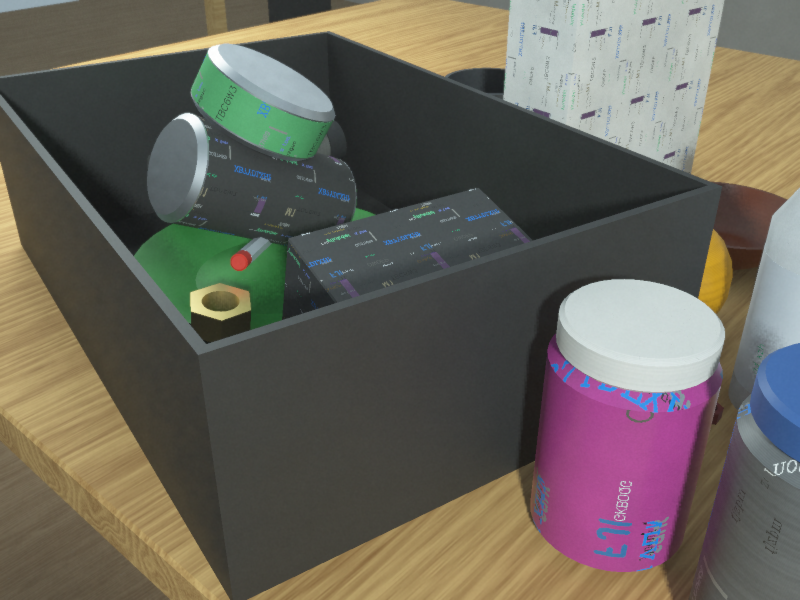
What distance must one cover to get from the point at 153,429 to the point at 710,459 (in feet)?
0.867

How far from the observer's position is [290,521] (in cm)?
32.7

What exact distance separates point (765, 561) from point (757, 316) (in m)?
0.178

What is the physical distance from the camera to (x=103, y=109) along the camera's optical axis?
23.25 inches

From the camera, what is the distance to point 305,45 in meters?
0.656

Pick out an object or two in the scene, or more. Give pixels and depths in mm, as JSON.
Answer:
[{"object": "jar", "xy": [625, 422], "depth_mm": 301}, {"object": "pencil", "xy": [249, 253], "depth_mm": 488}]

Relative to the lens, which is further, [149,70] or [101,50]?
[101,50]

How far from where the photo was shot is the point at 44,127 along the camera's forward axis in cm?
57.4

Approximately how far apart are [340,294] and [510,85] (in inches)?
9.79

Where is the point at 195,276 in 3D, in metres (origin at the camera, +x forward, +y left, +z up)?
(0.548, 0.135, 0.015)

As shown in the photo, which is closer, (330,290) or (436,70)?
(330,290)

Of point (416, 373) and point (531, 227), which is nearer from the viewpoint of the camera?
point (416, 373)

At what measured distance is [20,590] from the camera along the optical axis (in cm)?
118.5

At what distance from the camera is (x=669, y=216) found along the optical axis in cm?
38.0

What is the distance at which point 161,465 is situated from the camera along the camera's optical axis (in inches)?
14.88

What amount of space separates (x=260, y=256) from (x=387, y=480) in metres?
0.264

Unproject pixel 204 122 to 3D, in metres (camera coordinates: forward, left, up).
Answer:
(0.486, 0.114, 0.104)

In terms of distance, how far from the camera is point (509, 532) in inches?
14.36
